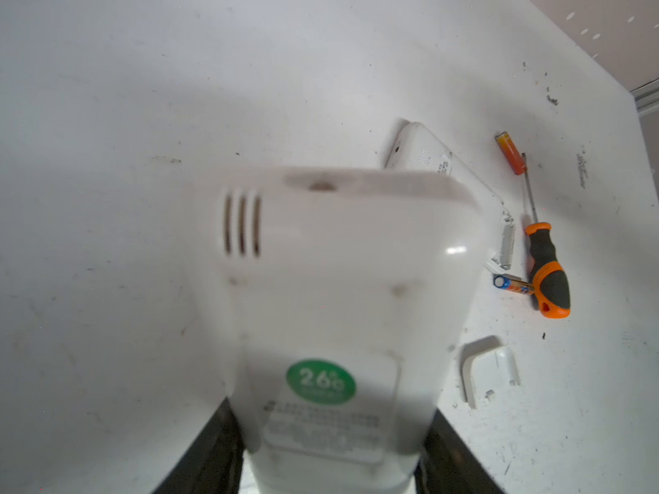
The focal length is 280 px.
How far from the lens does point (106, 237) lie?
114 mm

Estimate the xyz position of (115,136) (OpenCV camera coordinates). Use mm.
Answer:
(-96, -46, 121)

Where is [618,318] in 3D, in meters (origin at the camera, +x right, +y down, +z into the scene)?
(0.341, 0.079, 0.335)

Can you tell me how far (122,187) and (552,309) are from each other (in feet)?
1.025

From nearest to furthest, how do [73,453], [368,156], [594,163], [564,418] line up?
[73,453]
[368,156]
[564,418]
[594,163]

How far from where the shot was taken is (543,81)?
0.350 meters

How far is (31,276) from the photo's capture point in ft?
0.335

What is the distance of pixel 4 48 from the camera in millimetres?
108

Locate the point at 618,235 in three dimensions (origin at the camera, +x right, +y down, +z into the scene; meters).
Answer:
(0.389, -0.015, 0.380)

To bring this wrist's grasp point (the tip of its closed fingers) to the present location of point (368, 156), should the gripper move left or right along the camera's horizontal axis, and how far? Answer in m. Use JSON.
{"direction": "right", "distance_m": 0.028}

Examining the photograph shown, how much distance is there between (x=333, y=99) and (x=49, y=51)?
0.141 meters

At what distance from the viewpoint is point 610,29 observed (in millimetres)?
458

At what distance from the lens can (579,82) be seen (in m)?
0.412

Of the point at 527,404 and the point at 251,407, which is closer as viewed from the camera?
the point at 251,407

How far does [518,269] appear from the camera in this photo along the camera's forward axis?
254 millimetres

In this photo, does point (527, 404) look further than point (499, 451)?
Yes

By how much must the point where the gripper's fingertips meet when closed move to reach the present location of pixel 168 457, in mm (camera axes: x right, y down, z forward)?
(-63, 31, 18)

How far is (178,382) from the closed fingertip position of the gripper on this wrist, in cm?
6.7

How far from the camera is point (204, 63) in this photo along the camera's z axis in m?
0.146

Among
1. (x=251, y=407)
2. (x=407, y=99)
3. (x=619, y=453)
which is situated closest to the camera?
(x=251, y=407)

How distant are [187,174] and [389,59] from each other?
0.586 feet

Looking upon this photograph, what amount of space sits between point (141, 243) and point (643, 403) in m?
0.516

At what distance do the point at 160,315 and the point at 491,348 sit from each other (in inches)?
8.45

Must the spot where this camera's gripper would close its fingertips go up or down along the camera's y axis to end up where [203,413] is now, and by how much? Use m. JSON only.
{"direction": "down", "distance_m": 0.019}

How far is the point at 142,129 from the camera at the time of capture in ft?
0.417

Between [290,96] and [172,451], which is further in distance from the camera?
[290,96]

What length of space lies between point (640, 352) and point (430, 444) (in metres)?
0.453
